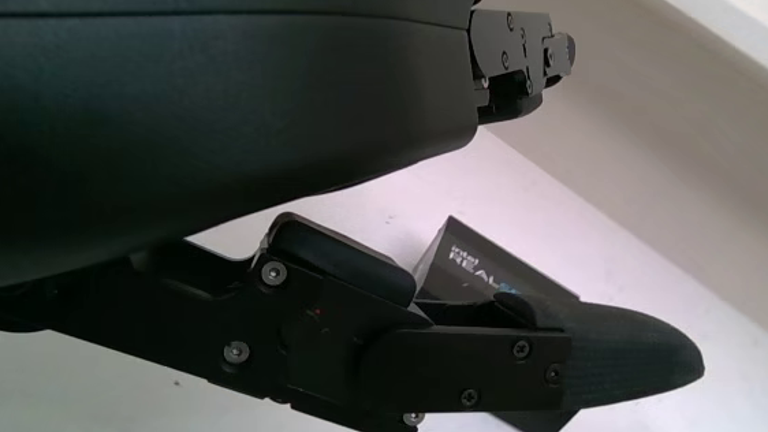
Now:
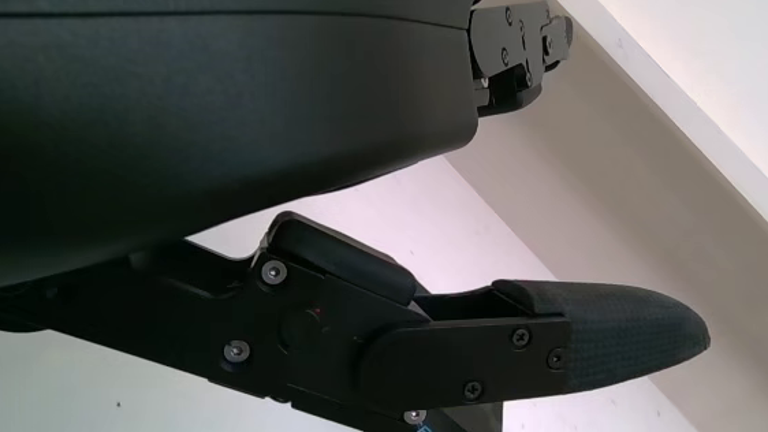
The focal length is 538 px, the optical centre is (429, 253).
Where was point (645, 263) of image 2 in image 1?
[709, 187]
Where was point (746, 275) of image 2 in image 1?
out of view
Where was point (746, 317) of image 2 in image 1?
out of view
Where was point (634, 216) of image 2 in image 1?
[688, 139]
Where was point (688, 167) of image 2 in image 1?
[738, 72]
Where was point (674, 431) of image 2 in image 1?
out of view
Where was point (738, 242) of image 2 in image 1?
out of view
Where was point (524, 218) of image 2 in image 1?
[568, 166]
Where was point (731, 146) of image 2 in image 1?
out of view
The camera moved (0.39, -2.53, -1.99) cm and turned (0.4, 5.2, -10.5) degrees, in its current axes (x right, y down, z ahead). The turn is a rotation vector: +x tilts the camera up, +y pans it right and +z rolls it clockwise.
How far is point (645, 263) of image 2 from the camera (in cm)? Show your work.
Same point in image 1: (709, 187)
Lens distortion: small
Corrected for the turn = (709, 187) rotated by (-0.4, -5.2, 10.5) degrees = (656, 239)
Shift in y = 239 - 263 = -24 px
Pixels from centre = 239 - 253 = -14 px
Depth = (focal length × move down - pixels from centre × move ahead) / shift = (538 × (-2.53) - (-14) × (-1.99)) / (-24) = (-1361.14 - 27.86) / (-24) = -1389 / (-24) = 57.9 cm
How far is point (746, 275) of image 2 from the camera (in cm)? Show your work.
Same point in image 1: out of view, so can't triangulate
Estimated depth ≈ 53.4 cm
